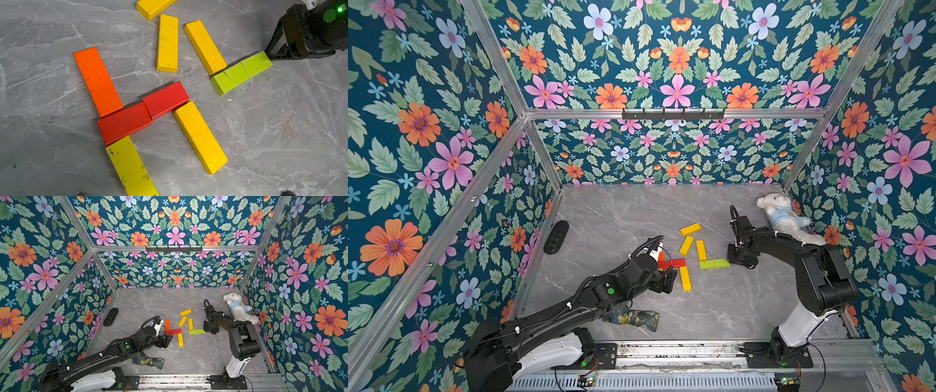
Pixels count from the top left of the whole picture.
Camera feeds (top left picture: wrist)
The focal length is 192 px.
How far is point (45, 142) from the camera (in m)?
0.218
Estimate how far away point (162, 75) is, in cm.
29.1
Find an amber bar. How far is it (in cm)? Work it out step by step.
Position in the image: (200, 137)
Endpoints: (191, 144), (211, 132)
Size in the image = √((211 − 191)² + (144 − 132)²) = 23 px
Actual size ≈ 3.2 cm
Depth = focal length × actual size / size in the image = 192 × 3.2 / 23 = 26.7 cm
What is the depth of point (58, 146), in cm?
22.0
